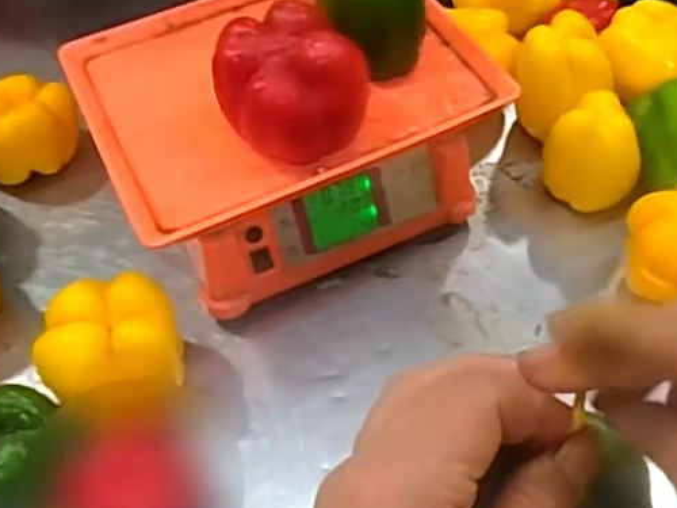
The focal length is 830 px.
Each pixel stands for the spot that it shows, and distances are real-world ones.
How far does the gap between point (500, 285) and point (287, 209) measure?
17.9cm

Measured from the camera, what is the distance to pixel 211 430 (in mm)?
595

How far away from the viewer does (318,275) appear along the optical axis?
2.134 ft

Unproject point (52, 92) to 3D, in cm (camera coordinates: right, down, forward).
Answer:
(-24.9, -14.1, 72.5)

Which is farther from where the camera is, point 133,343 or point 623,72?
point 623,72

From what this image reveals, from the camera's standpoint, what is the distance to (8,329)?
66.6 centimetres

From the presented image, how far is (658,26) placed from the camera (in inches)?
27.46

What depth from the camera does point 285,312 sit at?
658 millimetres

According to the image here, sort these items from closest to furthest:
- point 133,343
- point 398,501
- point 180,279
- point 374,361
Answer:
1. point 398,501
2. point 133,343
3. point 374,361
4. point 180,279

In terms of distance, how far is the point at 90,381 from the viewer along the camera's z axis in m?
0.552

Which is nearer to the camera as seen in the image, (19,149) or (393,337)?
(393,337)

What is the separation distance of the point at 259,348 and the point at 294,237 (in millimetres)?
89

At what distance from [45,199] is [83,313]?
8.79 inches

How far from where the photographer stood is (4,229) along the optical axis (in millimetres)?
738

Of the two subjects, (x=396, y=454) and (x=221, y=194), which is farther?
(x=221, y=194)

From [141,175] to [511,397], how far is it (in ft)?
1.340

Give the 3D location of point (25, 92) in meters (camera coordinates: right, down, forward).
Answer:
(-0.273, -0.141, 0.728)

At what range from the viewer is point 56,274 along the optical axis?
2.273 feet

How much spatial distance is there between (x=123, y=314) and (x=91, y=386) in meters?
0.052

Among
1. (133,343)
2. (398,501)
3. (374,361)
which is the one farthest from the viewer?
(374,361)

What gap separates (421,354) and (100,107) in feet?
1.007

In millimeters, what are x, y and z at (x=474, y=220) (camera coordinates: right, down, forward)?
(117, -29, 708)

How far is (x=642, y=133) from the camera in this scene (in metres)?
0.670
